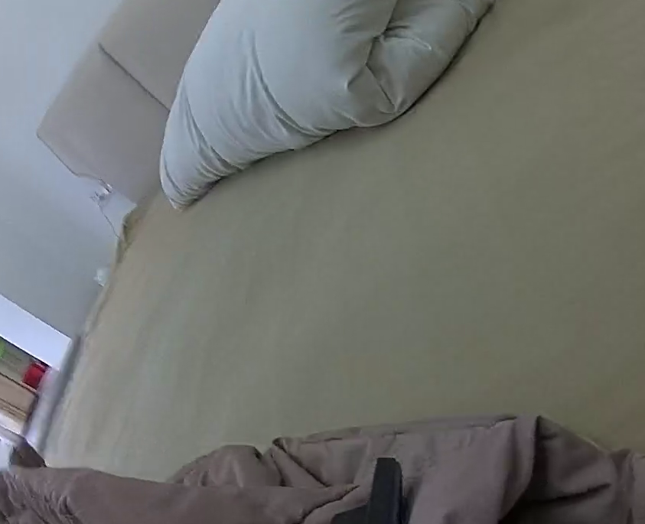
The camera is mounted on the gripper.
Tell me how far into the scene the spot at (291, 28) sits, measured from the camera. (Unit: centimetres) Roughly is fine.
44 cm.
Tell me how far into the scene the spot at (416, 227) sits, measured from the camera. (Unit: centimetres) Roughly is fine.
33 cm.
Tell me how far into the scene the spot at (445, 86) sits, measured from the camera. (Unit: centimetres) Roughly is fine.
45 cm.
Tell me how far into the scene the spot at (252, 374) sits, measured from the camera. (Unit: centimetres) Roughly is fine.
38 cm.
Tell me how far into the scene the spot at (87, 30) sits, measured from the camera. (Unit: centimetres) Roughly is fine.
142 cm.
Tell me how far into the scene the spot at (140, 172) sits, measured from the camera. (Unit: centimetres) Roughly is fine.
166 cm.
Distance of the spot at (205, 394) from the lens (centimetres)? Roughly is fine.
43 cm.
